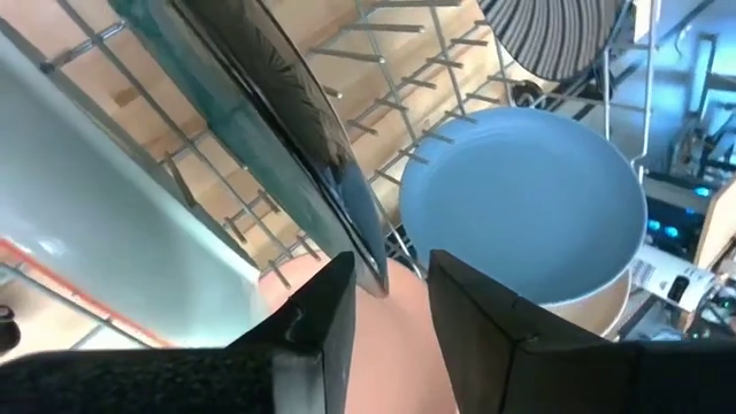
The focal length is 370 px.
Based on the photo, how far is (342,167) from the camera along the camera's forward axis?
12.0cm

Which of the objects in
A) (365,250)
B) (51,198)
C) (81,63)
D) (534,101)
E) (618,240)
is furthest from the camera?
(534,101)

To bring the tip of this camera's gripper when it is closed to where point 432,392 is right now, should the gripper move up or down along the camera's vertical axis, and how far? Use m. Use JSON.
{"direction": "down", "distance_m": 0.116}

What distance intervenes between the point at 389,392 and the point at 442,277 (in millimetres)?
219

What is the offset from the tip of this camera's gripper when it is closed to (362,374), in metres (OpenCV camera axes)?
(-0.013, 0.110, 0.173)

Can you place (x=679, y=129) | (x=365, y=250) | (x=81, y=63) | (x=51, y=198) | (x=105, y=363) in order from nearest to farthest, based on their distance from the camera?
(x=105, y=363) < (x=51, y=198) < (x=365, y=250) < (x=81, y=63) < (x=679, y=129)

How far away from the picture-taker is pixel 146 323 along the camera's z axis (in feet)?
0.27

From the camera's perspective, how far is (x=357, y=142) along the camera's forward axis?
379 millimetres

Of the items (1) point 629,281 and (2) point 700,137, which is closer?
(1) point 629,281

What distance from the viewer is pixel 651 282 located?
145.7cm

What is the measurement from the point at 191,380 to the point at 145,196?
75mm

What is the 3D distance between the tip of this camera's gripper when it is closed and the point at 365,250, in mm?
16

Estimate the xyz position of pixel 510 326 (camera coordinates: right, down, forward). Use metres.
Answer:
(0.025, 0.021, 0.064)

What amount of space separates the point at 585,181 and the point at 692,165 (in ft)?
12.51

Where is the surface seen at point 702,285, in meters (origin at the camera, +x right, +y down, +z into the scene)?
(1.212, 0.297, 1.341)

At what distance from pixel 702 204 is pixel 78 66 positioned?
9.575 feet

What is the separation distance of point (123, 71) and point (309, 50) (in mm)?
141

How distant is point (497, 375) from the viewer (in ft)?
0.21

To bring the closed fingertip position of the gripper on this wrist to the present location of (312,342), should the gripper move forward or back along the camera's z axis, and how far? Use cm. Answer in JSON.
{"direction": "back", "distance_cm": 4.8}

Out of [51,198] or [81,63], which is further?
[81,63]

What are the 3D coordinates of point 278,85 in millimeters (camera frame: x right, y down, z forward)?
(-25, -34, 107)

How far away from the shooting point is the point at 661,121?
2741 millimetres

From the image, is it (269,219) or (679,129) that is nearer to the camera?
(269,219)

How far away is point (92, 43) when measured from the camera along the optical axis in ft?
0.79

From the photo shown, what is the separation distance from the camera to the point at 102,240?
0.08m

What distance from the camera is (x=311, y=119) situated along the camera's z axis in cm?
11.4

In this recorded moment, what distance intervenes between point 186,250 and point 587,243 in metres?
0.31
